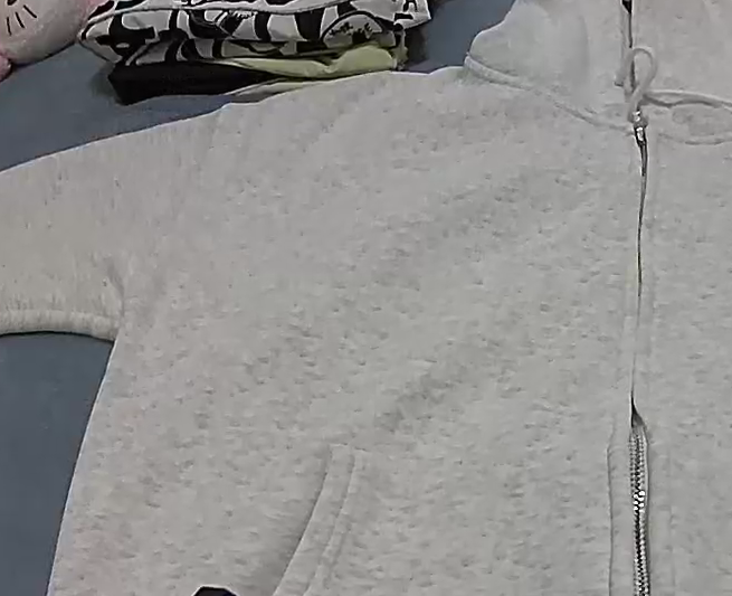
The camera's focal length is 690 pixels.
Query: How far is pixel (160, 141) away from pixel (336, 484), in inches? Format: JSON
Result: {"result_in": 13.3}
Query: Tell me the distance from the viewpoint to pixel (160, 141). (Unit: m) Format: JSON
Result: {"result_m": 0.521}
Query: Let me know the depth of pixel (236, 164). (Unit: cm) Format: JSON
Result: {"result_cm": 47.6}
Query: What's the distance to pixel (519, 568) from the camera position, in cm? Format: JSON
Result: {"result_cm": 26.0}
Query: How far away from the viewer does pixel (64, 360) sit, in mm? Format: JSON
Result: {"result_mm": 389}
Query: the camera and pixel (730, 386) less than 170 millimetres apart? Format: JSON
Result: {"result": false}
